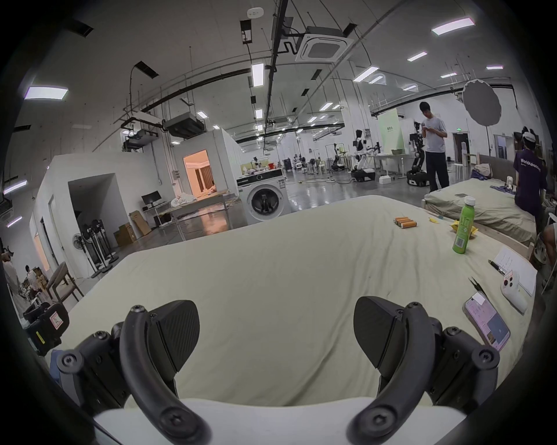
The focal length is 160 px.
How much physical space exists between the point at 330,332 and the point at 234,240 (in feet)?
2.177

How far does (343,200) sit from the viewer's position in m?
1.039

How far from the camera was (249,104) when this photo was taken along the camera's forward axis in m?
7.395

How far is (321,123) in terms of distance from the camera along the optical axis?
743.6cm

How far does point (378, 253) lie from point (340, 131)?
28.882 ft

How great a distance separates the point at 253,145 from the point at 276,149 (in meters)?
1.203

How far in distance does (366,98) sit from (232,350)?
27.248ft

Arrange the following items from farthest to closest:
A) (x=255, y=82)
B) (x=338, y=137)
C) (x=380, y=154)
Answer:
(x=338, y=137), (x=380, y=154), (x=255, y=82)

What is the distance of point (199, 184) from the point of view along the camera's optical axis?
6.775 m

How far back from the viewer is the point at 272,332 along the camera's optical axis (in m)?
0.297

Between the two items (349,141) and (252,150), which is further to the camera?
(252,150)

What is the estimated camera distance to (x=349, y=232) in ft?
2.063

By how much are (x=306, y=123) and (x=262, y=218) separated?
296.81 inches

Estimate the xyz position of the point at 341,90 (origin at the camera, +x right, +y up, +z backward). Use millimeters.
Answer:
(2627, 5608, -5147)

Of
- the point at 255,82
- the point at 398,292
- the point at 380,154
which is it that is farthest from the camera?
the point at 380,154

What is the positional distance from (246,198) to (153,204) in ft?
16.633

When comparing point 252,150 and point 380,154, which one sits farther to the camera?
point 252,150

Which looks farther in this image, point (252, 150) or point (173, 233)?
point (252, 150)

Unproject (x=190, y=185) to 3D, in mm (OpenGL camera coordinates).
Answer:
(-3811, 1597, -6330)

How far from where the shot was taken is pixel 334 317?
29.6 centimetres

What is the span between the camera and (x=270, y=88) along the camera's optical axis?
4.308 meters

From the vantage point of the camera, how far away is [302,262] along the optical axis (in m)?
0.520

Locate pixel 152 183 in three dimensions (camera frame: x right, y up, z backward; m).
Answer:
(-5.004, 1.563, -5.168)
